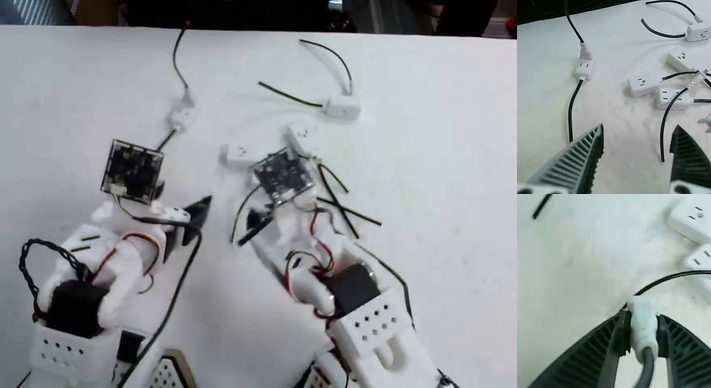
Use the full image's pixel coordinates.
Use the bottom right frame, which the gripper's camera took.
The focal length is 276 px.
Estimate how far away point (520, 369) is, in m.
0.22
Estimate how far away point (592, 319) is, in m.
0.23
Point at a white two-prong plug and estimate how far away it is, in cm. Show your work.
Position in the image: (641, 319)
Opposite edges: (631, 330), (658, 327)
Span in the image = √((658 − 631)² + (330 − 327)²) = 27 px
Real span ≈ 1.3 cm
Depth = focal length × real span ÷ span in the image = 276 × 1.3 ÷ 27 = 13.3 cm
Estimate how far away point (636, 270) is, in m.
0.25
